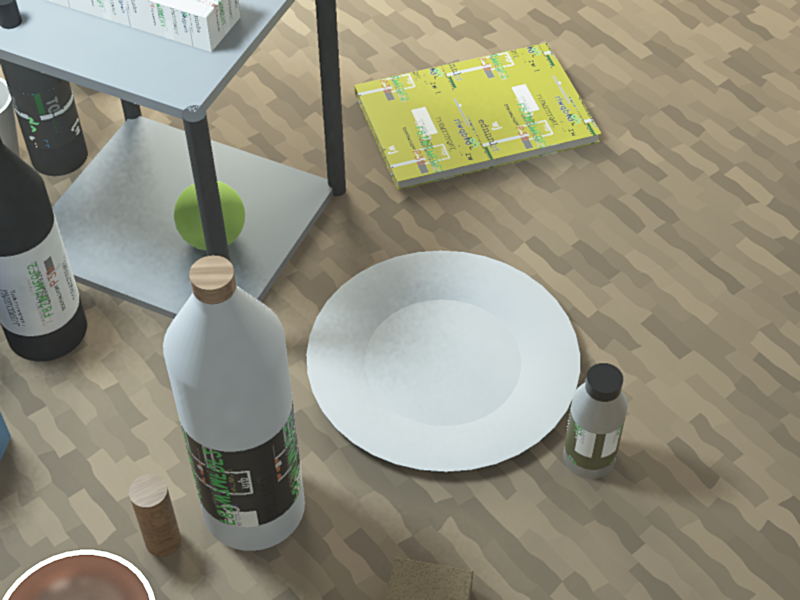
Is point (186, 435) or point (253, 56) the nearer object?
point (186, 435)

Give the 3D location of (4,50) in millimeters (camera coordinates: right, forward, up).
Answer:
(-319, 1062, 201)

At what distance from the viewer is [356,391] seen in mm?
1196

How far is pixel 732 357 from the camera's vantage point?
4.030 ft

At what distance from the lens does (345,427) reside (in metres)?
1.17

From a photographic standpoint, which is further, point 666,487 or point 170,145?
point 170,145

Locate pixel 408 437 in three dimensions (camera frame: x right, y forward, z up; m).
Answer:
(0.008, 1.163, -0.122)

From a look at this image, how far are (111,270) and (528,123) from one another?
0.47 metres

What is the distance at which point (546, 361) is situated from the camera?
1214 millimetres

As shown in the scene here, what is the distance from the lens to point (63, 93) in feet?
4.31

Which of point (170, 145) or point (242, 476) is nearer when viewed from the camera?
point (242, 476)

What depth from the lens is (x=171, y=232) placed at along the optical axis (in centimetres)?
131.6

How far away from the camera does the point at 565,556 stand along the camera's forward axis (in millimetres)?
1100

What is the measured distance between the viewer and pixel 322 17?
3.870 ft

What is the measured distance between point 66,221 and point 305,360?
0.30 m

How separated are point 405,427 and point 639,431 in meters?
0.21

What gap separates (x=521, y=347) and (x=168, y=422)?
1.090 feet
